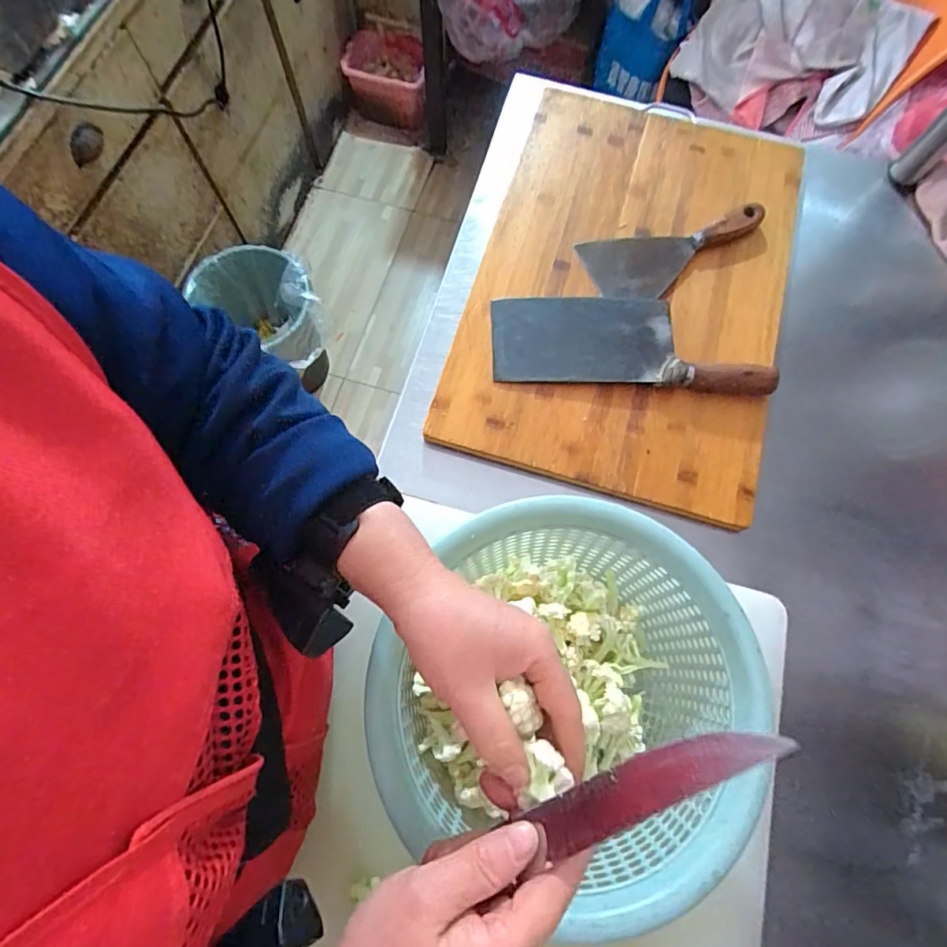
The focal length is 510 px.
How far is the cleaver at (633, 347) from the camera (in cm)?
53.4
